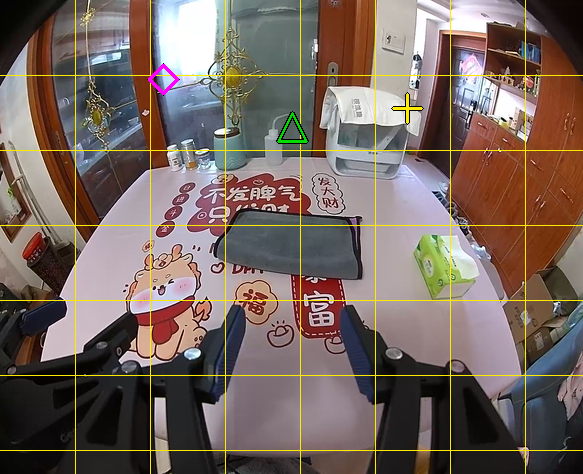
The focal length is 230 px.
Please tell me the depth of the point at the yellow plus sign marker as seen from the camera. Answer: 55.5 centimeters or so.
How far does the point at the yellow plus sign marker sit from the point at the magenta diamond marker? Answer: 87.3 centimeters
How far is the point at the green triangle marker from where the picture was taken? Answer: 80.0 centimeters from the camera.
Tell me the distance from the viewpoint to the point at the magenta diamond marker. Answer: The point at the magenta diamond marker sits about 59.7 centimeters away.
